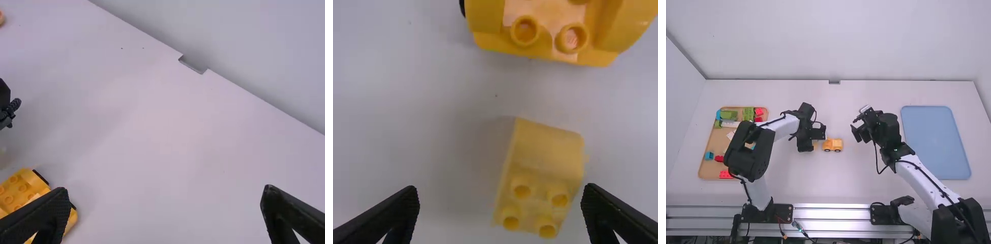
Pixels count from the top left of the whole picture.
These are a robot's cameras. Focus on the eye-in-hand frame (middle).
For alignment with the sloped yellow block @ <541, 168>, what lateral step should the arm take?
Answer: 0.6in to the right
